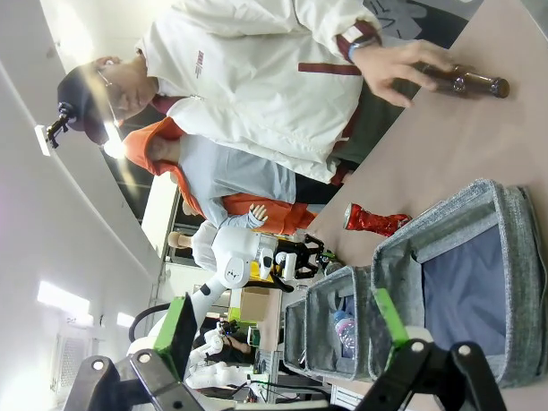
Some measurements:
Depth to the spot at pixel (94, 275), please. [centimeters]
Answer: Approximately 298.7 cm.
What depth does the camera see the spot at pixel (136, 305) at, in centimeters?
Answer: Approximately 429.6 cm.
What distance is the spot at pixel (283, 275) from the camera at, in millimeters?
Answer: Approximately 873 mm.
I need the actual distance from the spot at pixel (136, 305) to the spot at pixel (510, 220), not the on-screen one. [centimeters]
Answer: Approximately 483.9 cm.
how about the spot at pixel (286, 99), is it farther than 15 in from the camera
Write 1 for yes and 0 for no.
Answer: 1
